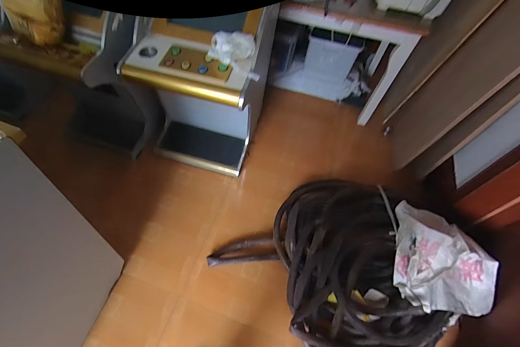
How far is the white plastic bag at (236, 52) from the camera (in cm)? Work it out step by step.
Opposite edges: (207, 53), (254, 52)
Actual size ≈ 19.4 cm
Size in the image = √((254 − 207)² + (53 − 52)²) = 47 px
Focal length ≈ 270 px
Depth = focal length × actual size / size in the image = 270 × 19.4 / 47 = 111.4 cm
